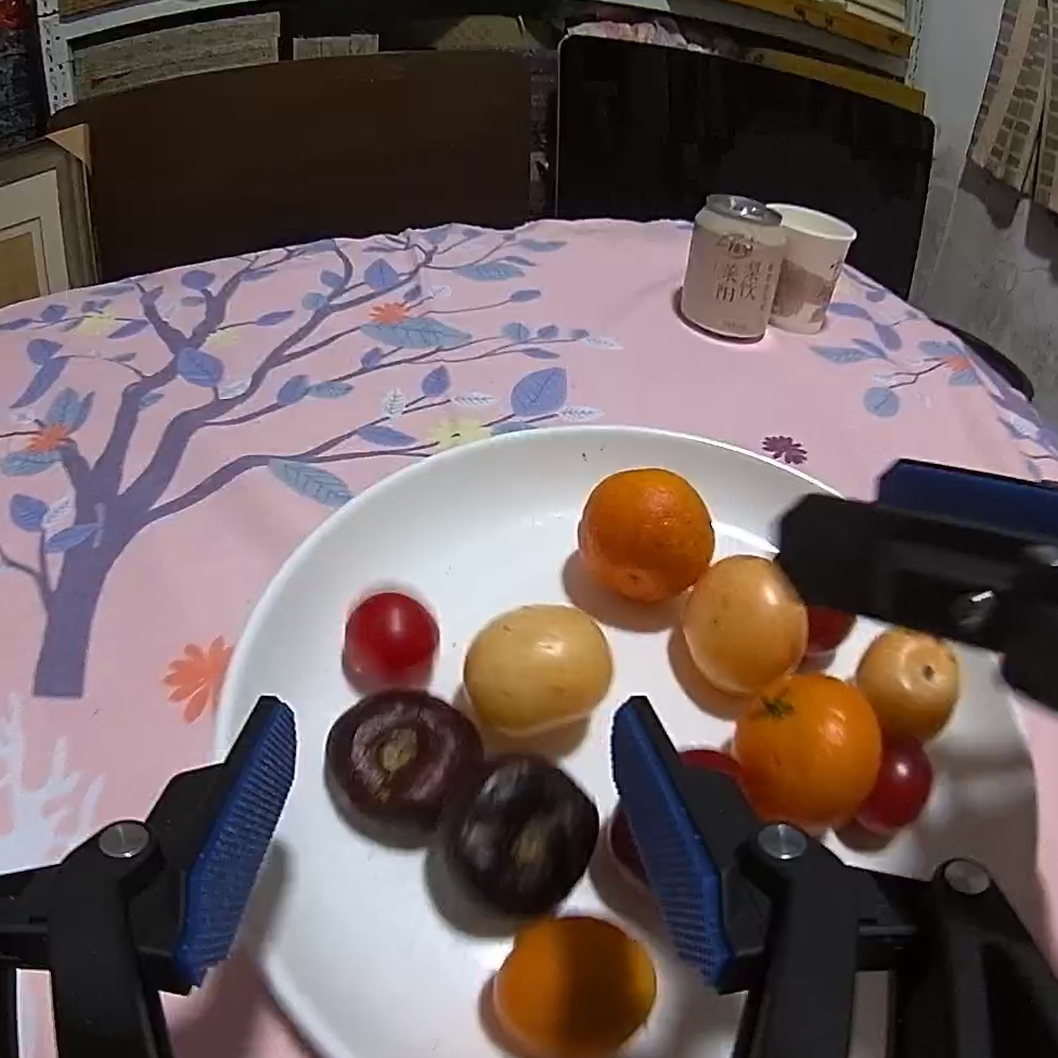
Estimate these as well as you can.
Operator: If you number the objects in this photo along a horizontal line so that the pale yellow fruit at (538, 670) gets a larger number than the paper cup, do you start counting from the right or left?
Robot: Right
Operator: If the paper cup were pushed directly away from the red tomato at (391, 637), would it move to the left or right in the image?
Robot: Right
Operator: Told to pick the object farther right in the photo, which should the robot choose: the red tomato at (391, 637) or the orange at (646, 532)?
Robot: The orange
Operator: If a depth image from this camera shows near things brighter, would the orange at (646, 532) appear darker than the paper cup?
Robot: No
